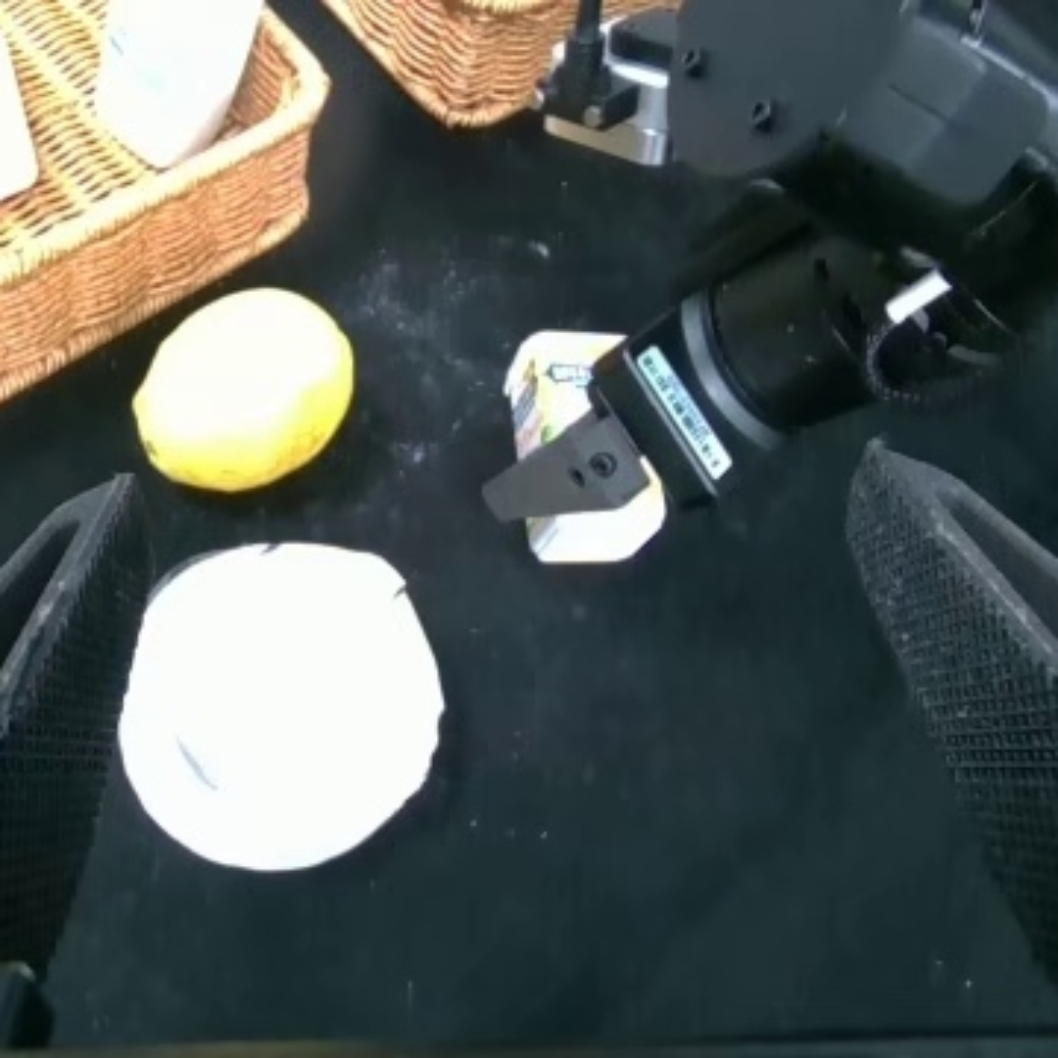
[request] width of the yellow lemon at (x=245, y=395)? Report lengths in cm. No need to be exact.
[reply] 8 centimeters
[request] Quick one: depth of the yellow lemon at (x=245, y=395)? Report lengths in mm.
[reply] 318 millimeters
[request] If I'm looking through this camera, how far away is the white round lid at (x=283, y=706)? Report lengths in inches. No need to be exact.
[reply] 12 inches
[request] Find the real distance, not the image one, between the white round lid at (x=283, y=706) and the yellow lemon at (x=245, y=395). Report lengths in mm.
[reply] 104 millimeters
